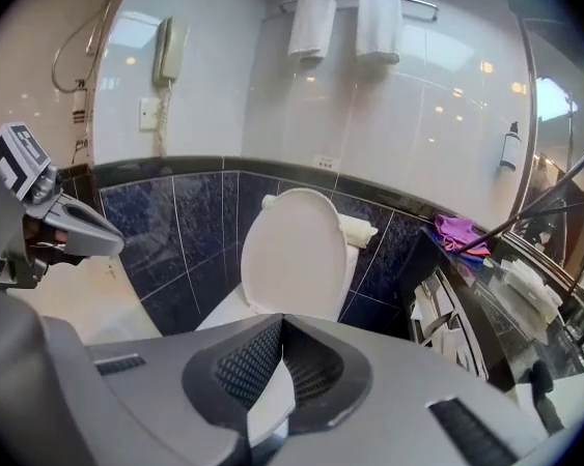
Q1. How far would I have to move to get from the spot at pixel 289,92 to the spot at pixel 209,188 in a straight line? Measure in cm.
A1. Approximately 50.9 cm.

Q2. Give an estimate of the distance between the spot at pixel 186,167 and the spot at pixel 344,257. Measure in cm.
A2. Approximately 59.4 cm.

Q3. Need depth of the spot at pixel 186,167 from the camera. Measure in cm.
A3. Approximately 46.1 cm.

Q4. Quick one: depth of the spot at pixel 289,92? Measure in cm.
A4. Approximately 49.6 cm.

